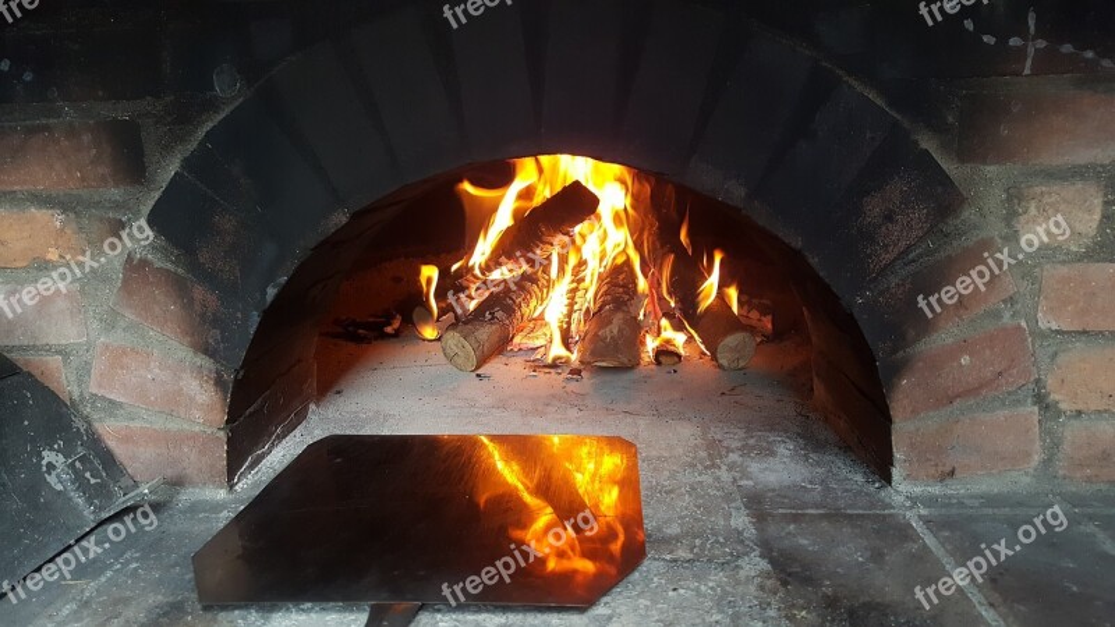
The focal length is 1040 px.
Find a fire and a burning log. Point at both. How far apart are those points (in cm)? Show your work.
Fire: pixel (579, 255), depth ~ 186.1 cm
Burning log: pixel (517, 243), depth ~ 179.9 cm
Offset across the image ~ 10.9 cm
Depth offset = 186.1 - 179.9 = 6.2 cm
Total distance = sqrt(offset across the image**2 + depth offset**2) = sqrt(10.9**2 + 6.2**2) = 12.5 cm
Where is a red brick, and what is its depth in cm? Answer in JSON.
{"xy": [962, 372], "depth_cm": 124.2}
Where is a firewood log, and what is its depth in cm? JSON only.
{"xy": [710, 319], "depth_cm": 167.5}
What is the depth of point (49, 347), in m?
1.310
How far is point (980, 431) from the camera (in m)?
1.255
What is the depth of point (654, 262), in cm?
181.8
